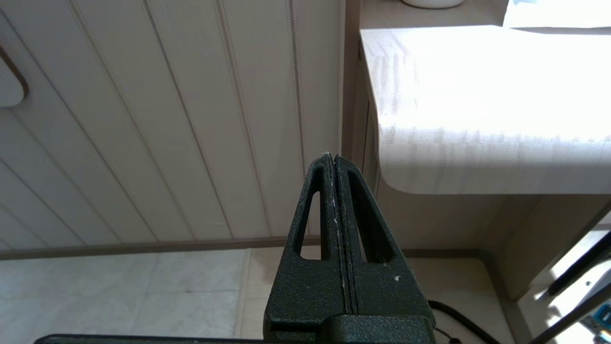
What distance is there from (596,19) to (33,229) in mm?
1520

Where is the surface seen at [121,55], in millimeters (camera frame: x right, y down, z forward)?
(-374, -243, 619)

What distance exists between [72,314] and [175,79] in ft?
2.73

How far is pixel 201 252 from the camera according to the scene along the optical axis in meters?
1.06

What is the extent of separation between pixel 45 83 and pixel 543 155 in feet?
2.91

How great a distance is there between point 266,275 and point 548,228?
0.77 m

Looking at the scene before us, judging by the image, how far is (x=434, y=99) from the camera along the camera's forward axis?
271mm

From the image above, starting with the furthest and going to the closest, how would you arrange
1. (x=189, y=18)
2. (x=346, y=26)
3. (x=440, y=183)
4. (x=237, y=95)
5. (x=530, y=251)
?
(x=530, y=251), (x=237, y=95), (x=189, y=18), (x=346, y=26), (x=440, y=183)

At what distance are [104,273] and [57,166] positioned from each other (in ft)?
1.31

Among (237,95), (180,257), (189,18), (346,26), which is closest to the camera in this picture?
(346,26)

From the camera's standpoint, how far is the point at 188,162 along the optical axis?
0.83 metres

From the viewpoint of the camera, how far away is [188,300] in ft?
3.10

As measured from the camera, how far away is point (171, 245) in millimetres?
1096

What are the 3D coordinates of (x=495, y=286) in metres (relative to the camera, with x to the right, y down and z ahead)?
(0.574, 0.336, 0.941)

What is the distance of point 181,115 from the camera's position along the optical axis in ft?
2.36

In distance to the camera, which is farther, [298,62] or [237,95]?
[237,95]

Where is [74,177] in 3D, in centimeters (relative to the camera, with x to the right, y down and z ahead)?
(-66.5, 0.2, 87.8)

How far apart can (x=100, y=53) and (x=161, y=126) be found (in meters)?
0.19

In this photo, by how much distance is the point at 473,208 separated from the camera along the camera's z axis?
0.87m

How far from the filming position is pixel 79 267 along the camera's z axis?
1062 millimetres

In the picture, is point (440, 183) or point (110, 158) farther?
point (110, 158)

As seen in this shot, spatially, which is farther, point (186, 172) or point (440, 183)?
point (186, 172)

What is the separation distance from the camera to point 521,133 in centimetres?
25.0
